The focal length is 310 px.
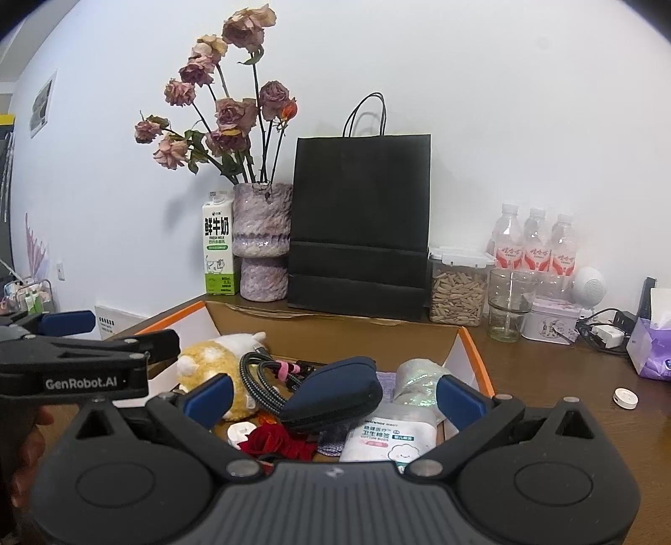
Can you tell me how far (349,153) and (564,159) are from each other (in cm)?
44.9

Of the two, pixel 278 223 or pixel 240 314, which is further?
pixel 278 223

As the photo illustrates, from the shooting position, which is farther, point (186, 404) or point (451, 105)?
point (451, 105)

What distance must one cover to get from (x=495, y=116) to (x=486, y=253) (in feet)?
0.949

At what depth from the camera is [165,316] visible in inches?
21.11

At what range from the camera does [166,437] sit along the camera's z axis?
0.223ft

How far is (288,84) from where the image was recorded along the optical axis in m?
0.586

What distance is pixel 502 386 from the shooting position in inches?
13.18

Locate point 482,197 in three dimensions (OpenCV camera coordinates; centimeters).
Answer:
(29.0, -21.1, 54.7)

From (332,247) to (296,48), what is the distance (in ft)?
1.681

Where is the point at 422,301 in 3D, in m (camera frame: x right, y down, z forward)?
(0.148, -0.003, 0.526)

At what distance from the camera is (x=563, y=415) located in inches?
2.71

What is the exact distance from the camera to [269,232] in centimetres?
58.3

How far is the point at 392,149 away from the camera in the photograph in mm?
476

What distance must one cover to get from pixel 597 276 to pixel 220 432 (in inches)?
26.61

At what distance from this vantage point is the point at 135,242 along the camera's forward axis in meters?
0.863

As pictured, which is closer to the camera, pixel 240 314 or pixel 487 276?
pixel 240 314
